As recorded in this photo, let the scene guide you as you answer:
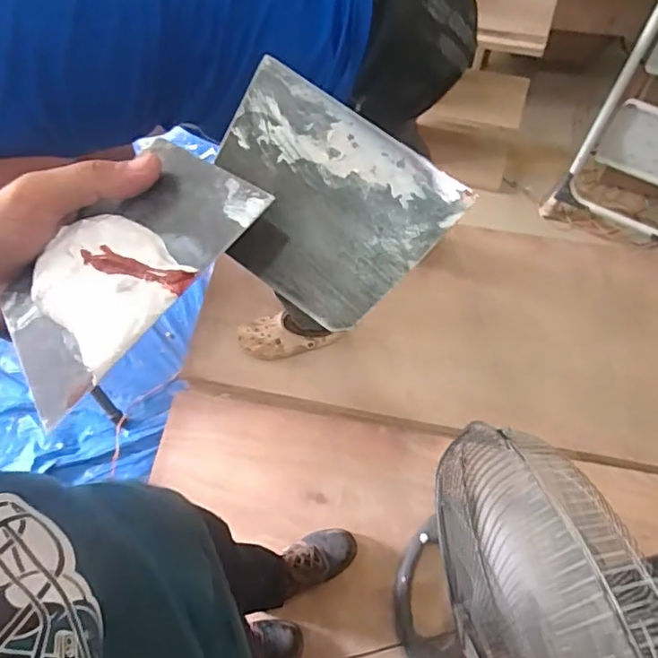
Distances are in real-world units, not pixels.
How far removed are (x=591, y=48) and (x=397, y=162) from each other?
85.88 inches

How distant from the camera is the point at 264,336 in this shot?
152.2 cm

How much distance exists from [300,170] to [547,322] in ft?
4.36

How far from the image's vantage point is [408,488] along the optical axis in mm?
1396

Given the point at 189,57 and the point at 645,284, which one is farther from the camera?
the point at 645,284

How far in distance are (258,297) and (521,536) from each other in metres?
1.08

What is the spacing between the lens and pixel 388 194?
28.9cm

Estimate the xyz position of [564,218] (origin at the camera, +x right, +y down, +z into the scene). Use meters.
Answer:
(0.755, -0.355, 1.840)

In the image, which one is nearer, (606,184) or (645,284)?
(645,284)

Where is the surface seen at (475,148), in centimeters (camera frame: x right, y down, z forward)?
(49.2, -60.6, 192.3)

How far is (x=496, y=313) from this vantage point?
1.54 metres

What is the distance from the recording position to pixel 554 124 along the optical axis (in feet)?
6.73

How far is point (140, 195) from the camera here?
0.29 metres

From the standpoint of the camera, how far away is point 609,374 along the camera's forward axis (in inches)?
54.23

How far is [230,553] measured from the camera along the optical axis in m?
1.22

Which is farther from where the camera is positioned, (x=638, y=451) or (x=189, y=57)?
(x=638, y=451)

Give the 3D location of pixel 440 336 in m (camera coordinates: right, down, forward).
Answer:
(0.301, 0.021, 1.544)

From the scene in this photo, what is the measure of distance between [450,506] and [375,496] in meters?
0.79

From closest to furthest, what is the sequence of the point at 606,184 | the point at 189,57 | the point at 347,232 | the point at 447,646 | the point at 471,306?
the point at 347,232, the point at 189,57, the point at 447,646, the point at 471,306, the point at 606,184

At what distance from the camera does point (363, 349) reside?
1.57m

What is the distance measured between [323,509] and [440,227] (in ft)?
4.07

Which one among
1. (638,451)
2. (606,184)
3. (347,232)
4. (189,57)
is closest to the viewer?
(347,232)

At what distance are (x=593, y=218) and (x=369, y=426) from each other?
1.00 meters
